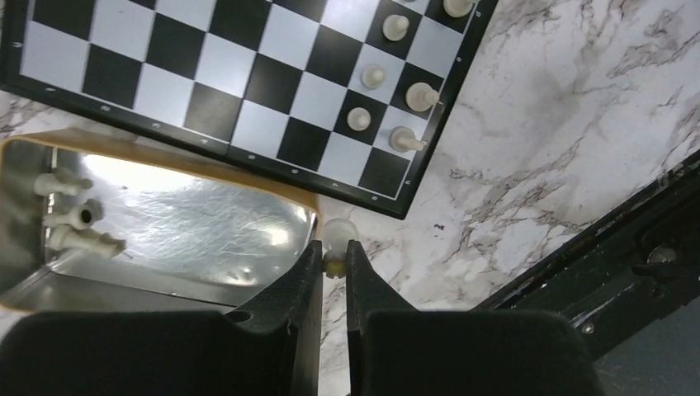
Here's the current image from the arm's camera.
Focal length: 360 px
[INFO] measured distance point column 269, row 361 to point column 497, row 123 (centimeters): 28.4
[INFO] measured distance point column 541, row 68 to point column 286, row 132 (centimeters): 20.6
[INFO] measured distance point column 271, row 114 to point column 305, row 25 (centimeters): 6.1
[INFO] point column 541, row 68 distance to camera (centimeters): 28.0
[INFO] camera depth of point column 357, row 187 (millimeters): 270
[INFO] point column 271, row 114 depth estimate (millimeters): 245
